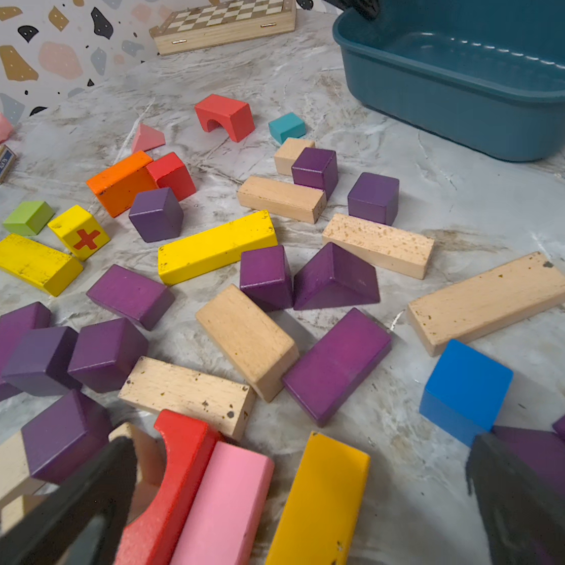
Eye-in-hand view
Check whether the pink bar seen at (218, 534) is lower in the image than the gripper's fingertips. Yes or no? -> Yes.
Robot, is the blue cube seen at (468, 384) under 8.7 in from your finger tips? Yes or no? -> Yes.
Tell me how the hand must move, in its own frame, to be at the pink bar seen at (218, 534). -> Left: 1.5 in, down: 2.9 in, forward: 0.7 in.
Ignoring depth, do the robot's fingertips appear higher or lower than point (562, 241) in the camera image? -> Lower.
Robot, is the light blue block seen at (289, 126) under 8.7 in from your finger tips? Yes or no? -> No.
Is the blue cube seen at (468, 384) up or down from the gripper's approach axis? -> Down.
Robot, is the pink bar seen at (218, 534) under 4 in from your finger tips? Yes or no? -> Yes.
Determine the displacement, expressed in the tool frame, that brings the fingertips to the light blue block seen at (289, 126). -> Left: 0.7 in, up: 1.7 in, forward: 12.3 in.
